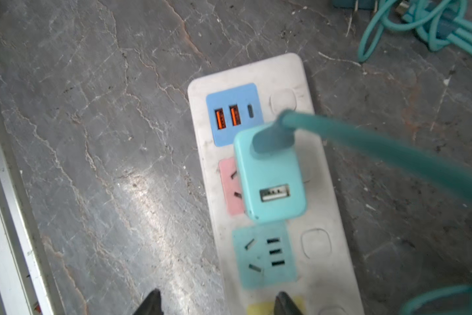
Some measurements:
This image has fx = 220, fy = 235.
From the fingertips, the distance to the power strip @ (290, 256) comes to 5.9 cm.
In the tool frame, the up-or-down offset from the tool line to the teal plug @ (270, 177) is 4.4 cm up.
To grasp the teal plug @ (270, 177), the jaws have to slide right.
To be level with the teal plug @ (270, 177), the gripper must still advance 2.2 cm.
